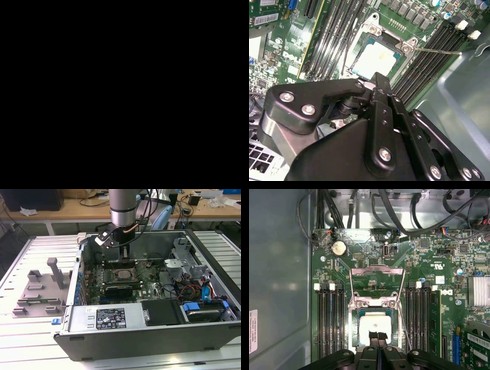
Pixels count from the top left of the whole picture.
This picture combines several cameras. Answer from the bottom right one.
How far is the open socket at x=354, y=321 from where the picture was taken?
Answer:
about 211 mm
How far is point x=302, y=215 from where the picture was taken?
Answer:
about 188 mm
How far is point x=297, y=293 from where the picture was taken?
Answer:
about 177 mm
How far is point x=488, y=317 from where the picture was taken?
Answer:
about 215 mm
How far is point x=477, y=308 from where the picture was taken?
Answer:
about 215 mm
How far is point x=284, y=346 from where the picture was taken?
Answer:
about 148 mm
